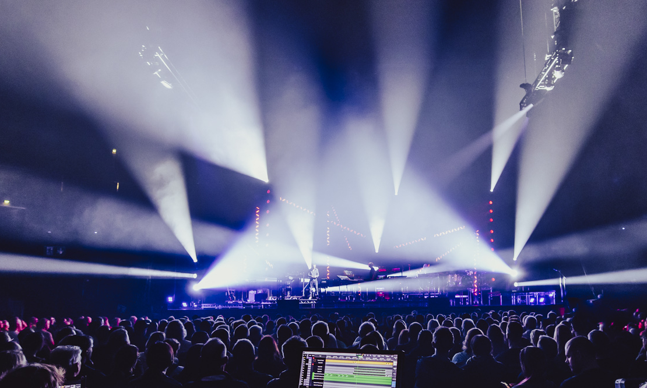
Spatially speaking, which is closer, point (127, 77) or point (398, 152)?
point (127, 77)

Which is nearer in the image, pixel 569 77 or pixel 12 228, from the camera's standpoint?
pixel 569 77

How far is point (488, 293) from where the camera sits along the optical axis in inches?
737

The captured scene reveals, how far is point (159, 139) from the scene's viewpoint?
1406 centimetres

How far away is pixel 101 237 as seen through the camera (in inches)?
630

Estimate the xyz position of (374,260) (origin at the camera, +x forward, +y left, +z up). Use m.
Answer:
(28.98, -3.71, -4.59)

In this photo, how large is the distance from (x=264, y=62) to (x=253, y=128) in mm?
3976

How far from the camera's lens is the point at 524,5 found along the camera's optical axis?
8.63 m

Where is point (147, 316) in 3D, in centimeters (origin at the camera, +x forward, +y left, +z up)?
(1587, 592, -435)

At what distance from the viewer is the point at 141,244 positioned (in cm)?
1626

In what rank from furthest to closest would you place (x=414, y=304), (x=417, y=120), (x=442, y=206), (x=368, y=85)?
1. (x=442, y=206)
2. (x=414, y=304)
3. (x=417, y=120)
4. (x=368, y=85)

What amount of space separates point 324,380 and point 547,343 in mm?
3139

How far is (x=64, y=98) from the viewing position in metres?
11.2

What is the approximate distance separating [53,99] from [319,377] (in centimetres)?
1103

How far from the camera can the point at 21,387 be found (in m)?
1.88

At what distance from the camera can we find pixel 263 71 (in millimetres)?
11555

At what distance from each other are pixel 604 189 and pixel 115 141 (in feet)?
54.1

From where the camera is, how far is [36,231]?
52.4ft

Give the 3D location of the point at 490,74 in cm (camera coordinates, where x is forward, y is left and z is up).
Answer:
(1149, -461, 322)

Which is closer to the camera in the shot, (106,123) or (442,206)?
(106,123)

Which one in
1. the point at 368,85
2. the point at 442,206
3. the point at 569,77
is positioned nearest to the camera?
the point at 569,77

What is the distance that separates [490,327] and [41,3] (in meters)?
8.64

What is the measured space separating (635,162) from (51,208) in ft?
65.9
